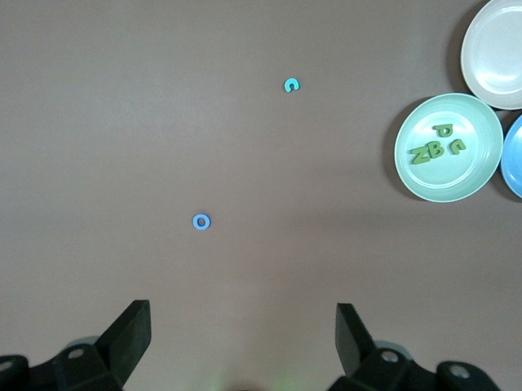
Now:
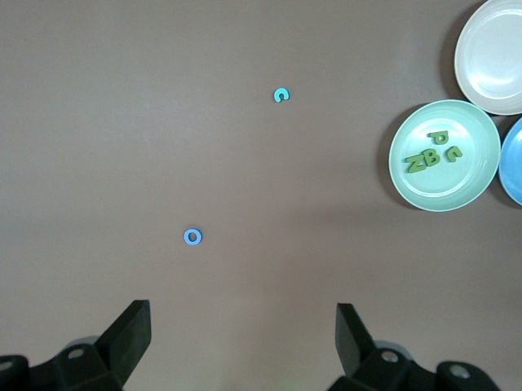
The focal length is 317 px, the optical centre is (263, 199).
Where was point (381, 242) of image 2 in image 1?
[384, 231]
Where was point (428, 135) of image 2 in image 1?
[433, 128]
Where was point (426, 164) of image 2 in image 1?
[430, 156]
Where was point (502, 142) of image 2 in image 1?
[504, 135]
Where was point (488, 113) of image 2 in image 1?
[492, 107]
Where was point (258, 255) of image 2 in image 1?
[264, 241]
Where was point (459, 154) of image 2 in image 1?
[463, 147]
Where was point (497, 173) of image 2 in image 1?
[499, 165]
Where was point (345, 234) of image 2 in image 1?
[350, 222]
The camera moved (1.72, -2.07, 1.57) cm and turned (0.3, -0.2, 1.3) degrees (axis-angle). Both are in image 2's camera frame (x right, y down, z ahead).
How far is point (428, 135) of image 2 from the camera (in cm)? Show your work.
Match in image 1: (433, 128)
Lens distortion: small
Corrected for the turn = (433, 128) rotated by (-0.3, 0.2, -1.3) degrees = (433, 126)
Shift in y = 126 - 135 = -9 px, too small to triangulate
Estimated depth ~ 56.9 cm
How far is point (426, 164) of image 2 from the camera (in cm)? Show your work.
Match in image 1: (430, 156)
Lens distortion: small
Corrected for the turn = (430, 156) rotated by (-0.3, 0.2, -1.3) degrees = (430, 154)
Shift in y = 154 - 164 = -10 px
Pixels from centre = 154 - 199 = -45 px
Depth = (focal length * move down - pixels from centre * move ahead) / shift = (317 * (-2.07) - (-45) * 1.57) / (-10) = (-656.19 - (-70.65)) / (-10) = -585.54 / (-10) = 58.6 cm
